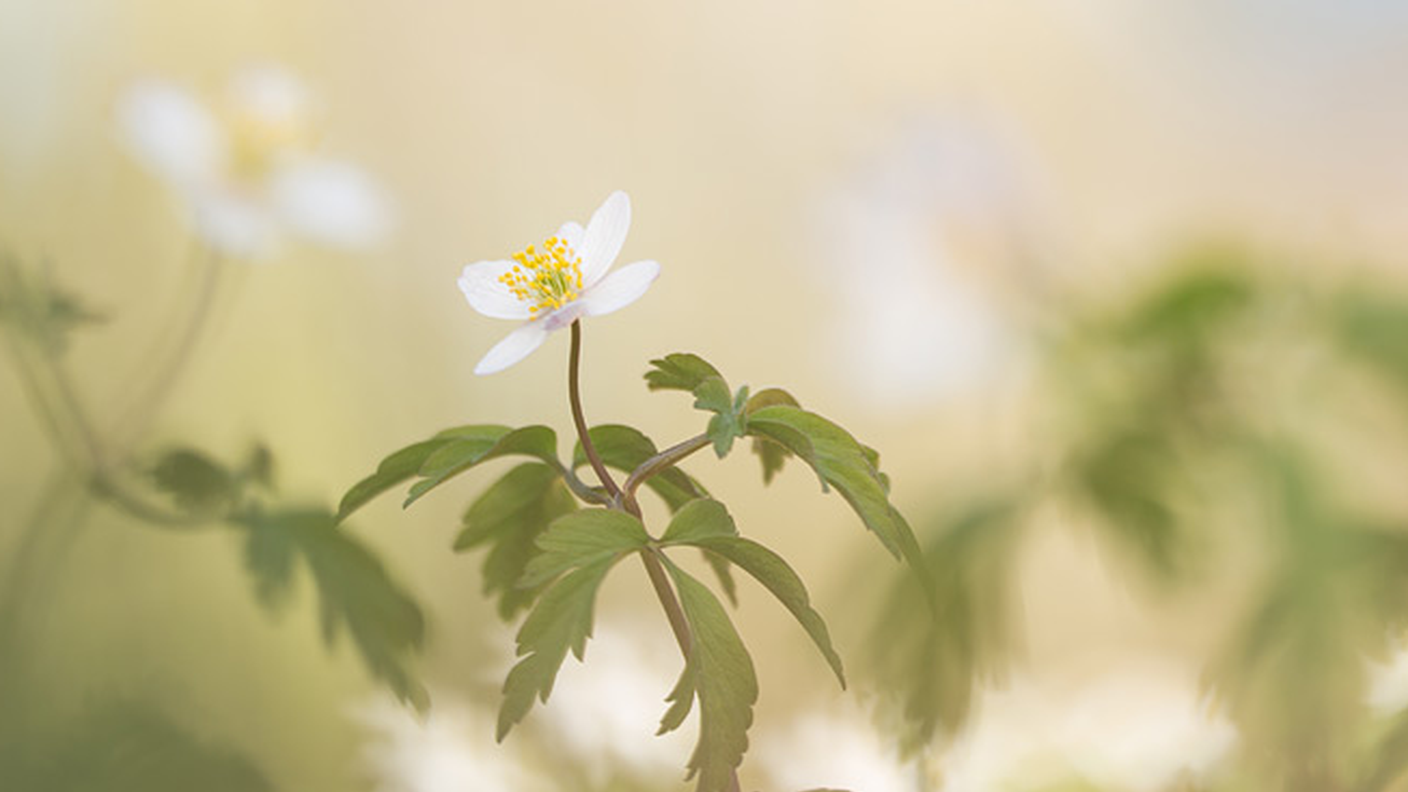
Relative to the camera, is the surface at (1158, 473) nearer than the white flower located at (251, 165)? Yes
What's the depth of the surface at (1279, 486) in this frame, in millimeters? 182 mm
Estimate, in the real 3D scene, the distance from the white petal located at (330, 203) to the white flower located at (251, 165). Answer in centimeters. 1.2 cm
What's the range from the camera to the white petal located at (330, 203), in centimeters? 23.6 cm
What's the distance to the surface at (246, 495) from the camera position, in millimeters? 216 mm
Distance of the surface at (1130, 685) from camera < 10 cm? No
